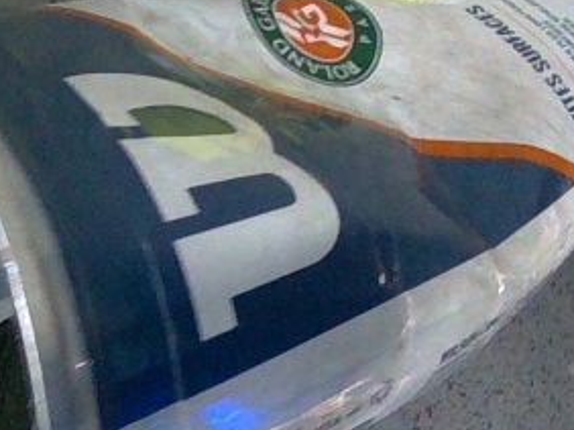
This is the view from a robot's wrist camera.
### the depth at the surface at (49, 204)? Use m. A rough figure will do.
Around 0.09 m.

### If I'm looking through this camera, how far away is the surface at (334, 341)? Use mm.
Maybe 108 mm.

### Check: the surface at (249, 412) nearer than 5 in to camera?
yes

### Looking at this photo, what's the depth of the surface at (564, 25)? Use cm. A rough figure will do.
Maybe 20 cm.

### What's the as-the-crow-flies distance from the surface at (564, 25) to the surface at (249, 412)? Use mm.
Just about 147 mm.

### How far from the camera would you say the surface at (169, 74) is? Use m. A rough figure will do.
Close to 0.11 m.

